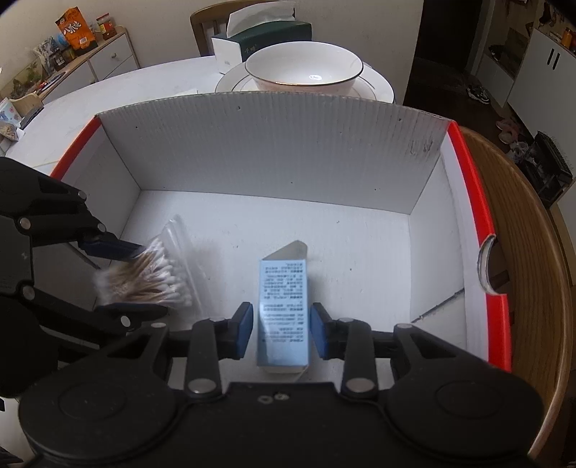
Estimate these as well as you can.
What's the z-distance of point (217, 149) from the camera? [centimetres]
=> About 19.9cm
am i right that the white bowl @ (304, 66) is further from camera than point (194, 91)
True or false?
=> False
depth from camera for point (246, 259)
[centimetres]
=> About 21.6cm
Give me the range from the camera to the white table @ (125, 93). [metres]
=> About 0.405m
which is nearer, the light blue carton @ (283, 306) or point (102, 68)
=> The light blue carton @ (283, 306)
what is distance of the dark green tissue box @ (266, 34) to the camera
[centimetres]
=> About 30.9cm
